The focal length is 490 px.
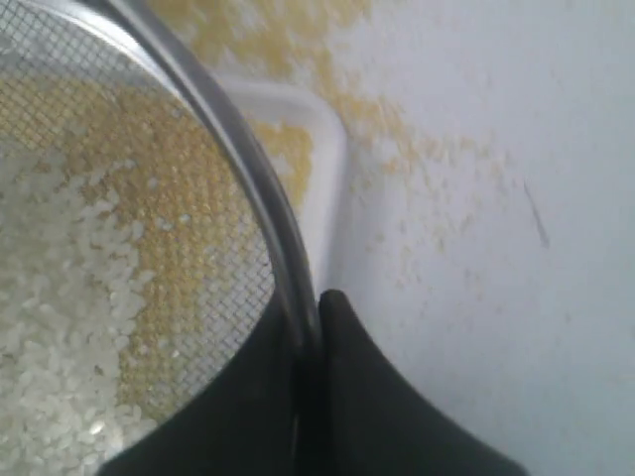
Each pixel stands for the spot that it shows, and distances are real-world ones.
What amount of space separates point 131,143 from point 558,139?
22.3 centimetres

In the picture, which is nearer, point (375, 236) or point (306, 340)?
point (306, 340)

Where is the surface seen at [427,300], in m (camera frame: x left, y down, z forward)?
(-0.057, 0.043, 0.251)

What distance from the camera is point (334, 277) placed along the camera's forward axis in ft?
0.820

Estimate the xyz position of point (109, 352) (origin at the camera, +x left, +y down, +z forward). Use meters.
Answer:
(0.055, 0.036, 0.131)

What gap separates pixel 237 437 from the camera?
0.066 metres

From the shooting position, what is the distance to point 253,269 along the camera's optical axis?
0.129 meters

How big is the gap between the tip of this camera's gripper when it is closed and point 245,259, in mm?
29

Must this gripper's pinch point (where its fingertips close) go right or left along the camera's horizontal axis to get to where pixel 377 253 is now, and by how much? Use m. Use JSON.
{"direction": "right", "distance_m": 0.032}

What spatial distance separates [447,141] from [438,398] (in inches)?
5.20

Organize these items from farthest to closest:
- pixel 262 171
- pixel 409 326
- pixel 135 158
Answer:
pixel 409 326
pixel 135 158
pixel 262 171

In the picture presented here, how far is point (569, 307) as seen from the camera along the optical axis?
0.833 ft

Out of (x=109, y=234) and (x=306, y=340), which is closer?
(x=306, y=340)

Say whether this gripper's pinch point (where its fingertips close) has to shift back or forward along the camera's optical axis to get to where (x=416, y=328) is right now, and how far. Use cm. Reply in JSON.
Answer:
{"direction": "forward", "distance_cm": 13.0}

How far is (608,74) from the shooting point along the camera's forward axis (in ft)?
0.873

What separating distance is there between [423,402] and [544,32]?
0.825ft

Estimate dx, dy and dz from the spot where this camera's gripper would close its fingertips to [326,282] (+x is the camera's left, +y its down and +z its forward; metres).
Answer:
(-0.006, 0.001, 0.129)

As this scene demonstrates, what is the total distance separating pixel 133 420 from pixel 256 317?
1.71 inches

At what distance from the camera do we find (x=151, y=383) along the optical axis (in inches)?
5.19

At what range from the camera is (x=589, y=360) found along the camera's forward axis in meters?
0.252

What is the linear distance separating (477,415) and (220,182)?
0.195 meters

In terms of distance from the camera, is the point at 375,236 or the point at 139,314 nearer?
the point at 139,314

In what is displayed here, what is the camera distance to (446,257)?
9.97 inches

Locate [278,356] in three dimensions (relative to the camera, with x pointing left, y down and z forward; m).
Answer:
(0.007, 0.026, 0.092)

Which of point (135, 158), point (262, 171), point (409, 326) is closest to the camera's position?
point (262, 171)

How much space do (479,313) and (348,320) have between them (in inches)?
6.52

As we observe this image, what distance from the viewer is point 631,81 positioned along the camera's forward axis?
0.266 metres
